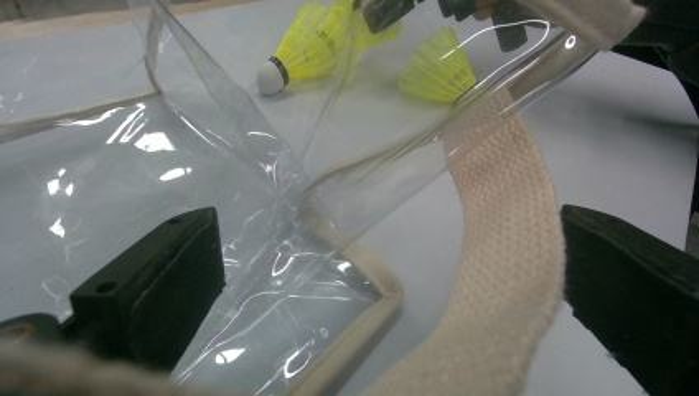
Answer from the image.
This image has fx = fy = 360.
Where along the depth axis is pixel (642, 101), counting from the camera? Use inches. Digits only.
15.2

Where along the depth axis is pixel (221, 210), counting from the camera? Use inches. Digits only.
7.7

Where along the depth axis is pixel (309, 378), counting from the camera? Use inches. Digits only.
5.1

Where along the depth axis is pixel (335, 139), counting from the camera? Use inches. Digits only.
10.2

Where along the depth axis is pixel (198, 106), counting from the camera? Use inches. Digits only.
10.6

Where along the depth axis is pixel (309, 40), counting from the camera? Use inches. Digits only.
11.5

